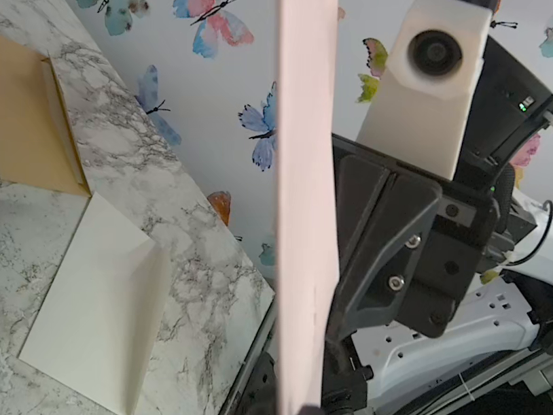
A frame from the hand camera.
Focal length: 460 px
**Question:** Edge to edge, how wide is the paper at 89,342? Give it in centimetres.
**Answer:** 12.4

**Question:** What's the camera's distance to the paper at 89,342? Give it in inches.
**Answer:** 16.7

